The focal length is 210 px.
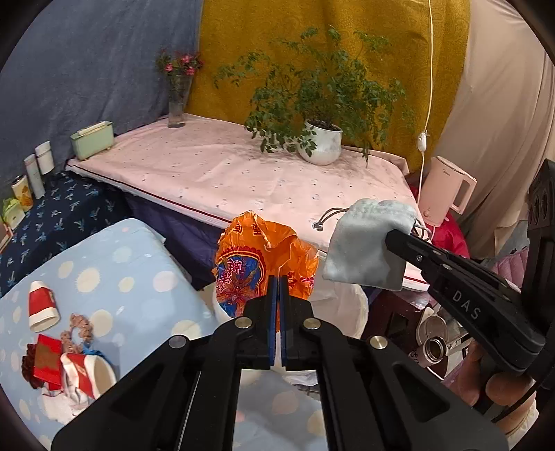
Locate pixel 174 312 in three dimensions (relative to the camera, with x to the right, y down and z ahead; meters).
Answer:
(-0.165, 0.139, 0.290)

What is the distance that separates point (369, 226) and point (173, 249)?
2.668ft

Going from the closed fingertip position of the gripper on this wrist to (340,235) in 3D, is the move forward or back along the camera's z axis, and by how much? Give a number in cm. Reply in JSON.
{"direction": "forward", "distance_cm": 5.8}

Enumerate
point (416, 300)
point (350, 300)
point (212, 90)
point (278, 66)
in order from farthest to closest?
point (212, 90)
point (278, 66)
point (416, 300)
point (350, 300)

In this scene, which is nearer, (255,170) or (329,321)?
(329,321)

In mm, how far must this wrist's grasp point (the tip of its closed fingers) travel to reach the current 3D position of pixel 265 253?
30

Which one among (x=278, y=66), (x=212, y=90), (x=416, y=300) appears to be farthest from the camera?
(x=212, y=90)

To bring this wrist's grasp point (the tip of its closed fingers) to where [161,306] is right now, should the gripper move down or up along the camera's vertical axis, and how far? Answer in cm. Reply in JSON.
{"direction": "down", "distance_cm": 9.8}

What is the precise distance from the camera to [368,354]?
0.061 meters

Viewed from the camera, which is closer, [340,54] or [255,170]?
[340,54]

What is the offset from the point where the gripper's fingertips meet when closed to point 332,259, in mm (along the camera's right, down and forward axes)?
(51, -3, 63)

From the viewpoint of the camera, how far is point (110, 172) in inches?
19.90

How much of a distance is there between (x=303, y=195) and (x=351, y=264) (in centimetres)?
38.7

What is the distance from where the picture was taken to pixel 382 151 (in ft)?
2.762

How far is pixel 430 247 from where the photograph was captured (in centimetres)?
12.4

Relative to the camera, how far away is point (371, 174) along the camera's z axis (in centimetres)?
75.4

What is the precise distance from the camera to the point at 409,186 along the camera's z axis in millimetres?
759

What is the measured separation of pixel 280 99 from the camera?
1.789 ft

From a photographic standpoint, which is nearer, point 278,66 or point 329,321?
point 329,321

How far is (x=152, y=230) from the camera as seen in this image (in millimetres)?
461

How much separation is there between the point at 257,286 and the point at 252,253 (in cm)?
2.5

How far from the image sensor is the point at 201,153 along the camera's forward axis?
677mm

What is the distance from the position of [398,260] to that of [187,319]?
29.8 centimetres

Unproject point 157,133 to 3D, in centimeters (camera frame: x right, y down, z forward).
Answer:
(-58.6, -44.5, 84.2)

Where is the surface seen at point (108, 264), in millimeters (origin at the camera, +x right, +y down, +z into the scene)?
(-342, 79, 323)

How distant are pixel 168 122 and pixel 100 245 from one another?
0.844 metres

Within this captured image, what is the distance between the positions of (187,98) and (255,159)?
0.675 meters
